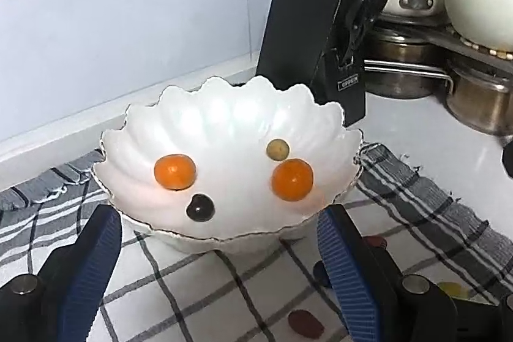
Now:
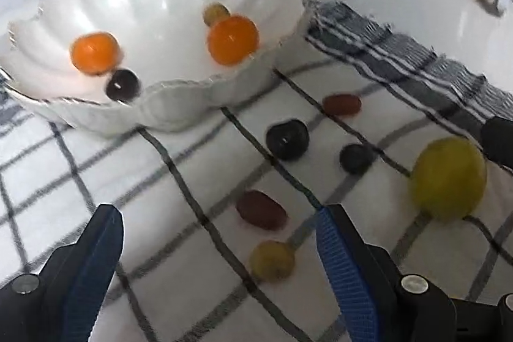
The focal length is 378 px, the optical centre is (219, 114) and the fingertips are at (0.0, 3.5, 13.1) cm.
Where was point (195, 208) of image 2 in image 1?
[257, 316]
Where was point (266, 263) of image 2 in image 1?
out of view
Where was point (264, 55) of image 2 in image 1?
[320, 201]
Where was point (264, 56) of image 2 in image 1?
[320, 202]
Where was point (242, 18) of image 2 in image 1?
[302, 160]
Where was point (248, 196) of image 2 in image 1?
[297, 313]
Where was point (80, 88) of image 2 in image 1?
[160, 201]
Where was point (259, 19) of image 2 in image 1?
[314, 161]
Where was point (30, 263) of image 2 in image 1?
out of view
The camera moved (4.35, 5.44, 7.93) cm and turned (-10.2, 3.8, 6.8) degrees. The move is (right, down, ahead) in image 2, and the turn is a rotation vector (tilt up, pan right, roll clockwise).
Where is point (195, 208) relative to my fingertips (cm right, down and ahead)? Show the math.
Match in image 1: (257, 316)
Lens distortion: too large to triangulate
Estimated depth ≈ 23.0 cm
Right of the camera ≈ -1.5 cm
Down from the camera ≈ 5.9 cm
From the fingertips = (right, down, depth) − fingertips = (-1.5, 5.9, 23.0) − (0.0, 3.5, 13.1) = (-1.5, 2.4, 9.9) cm
Between the fingers? no
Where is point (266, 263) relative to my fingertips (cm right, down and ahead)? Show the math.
Match in image 1: out of view, so can't triangulate
Estimated depth ≈ 17.9 cm
Right of the camera ≈ 2.4 cm
Down from the camera ≈ 7.5 cm
From the fingertips = (right, down, depth) − fingertips = (2.4, 7.5, 17.9) − (0.0, 3.5, 13.1) = (2.4, 4.0, 4.8) cm
Between the fingers? no
